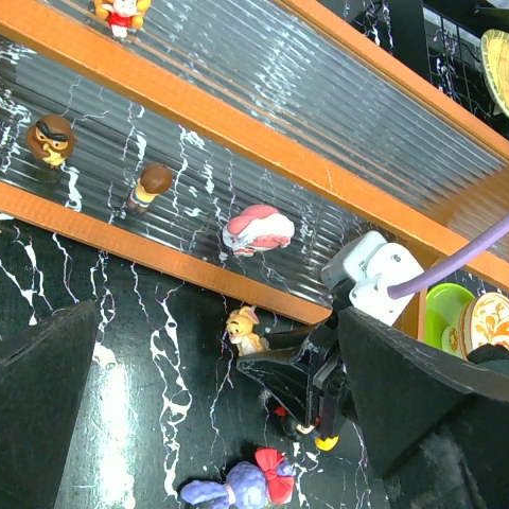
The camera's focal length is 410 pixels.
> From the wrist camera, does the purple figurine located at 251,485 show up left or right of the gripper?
The purple figurine located at 251,485 is positioned to the gripper's right.
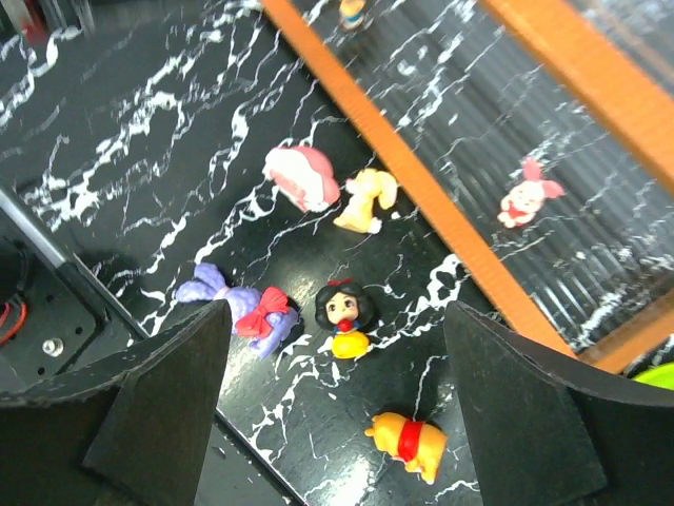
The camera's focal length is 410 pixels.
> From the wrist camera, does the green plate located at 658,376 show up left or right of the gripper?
The green plate located at 658,376 is positioned to the gripper's right.
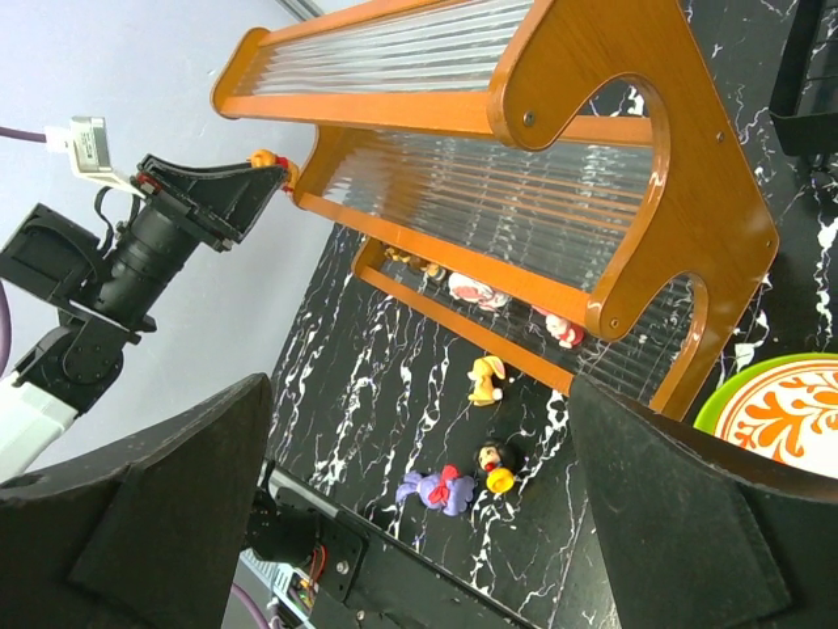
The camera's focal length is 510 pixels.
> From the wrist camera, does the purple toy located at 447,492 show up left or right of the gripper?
The purple toy located at 447,492 is positioned to the gripper's right.
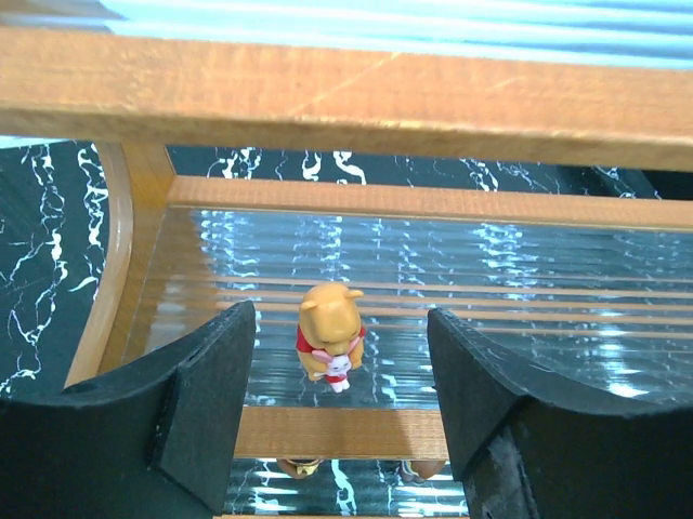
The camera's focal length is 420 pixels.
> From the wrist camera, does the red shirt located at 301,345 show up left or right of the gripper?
The red shirt located at 301,345 is positioned to the gripper's left.
